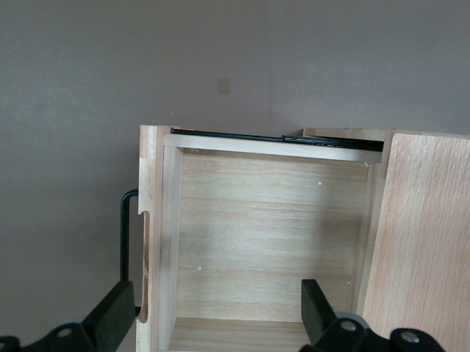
The arm's lateral step to align the jaws with the black bar handle at (124, 235) is thirteen centimetres left.
Only counting the approach direction, the black bar handle at (124, 235) is forward of the fingertip plane by eighteen centimetres.
